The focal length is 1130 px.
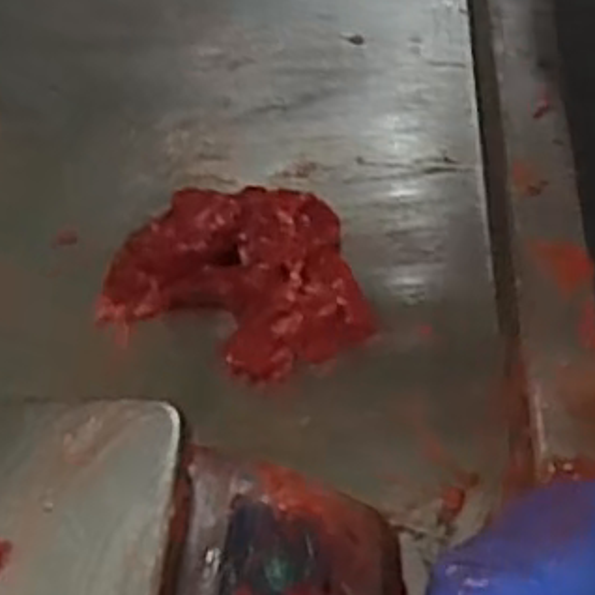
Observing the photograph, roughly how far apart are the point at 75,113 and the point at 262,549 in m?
0.37

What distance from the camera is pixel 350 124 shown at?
68.6 cm

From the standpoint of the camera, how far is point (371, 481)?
1.723 feet

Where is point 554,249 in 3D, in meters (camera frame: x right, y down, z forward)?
(0.127, -0.023, 0.554)

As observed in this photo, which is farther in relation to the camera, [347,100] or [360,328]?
[347,100]

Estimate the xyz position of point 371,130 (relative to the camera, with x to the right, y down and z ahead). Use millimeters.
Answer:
(45, -100, 683)

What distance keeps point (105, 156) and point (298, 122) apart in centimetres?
11.9

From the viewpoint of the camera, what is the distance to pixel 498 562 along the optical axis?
1.344 feet

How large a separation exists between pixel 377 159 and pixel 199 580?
0.33 meters

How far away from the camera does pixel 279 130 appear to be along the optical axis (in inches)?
27.03

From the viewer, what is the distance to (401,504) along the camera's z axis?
51.9cm

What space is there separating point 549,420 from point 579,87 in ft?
1.52

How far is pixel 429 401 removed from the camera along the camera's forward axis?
556 millimetres

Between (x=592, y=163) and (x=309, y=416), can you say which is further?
(x=592, y=163)

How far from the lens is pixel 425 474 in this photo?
0.53 metres

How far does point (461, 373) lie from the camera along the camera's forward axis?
1.868ft

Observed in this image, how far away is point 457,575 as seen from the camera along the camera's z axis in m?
0.41

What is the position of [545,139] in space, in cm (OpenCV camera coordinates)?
(13.4, -8.5, 61.0)

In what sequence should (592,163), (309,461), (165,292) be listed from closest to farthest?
(309,461) → (165,292) → (592,163)

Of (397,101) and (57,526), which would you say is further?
(397,101)

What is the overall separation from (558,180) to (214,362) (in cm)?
20.2

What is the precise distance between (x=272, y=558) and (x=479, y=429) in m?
0.15

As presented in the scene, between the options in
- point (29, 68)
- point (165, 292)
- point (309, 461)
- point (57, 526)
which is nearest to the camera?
point (57, 526)
